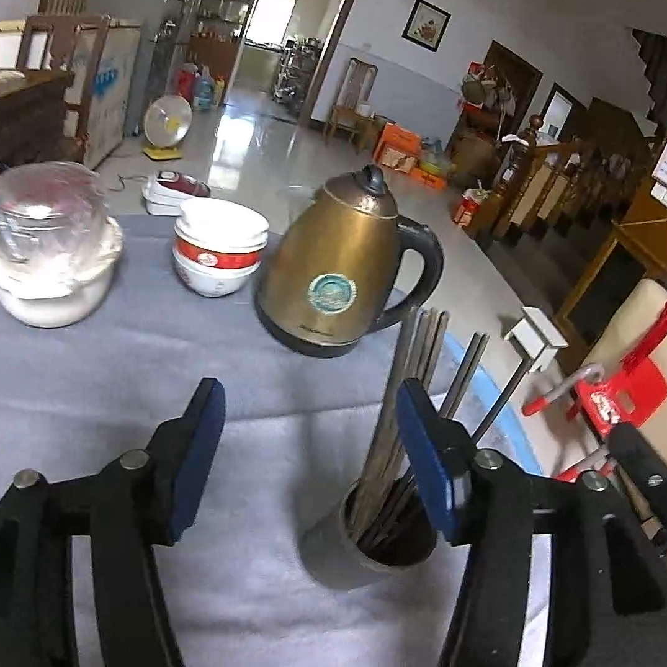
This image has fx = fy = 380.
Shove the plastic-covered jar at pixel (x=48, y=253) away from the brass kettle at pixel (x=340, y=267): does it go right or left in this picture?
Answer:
left
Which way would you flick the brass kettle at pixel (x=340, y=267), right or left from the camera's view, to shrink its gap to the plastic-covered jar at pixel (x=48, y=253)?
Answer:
left
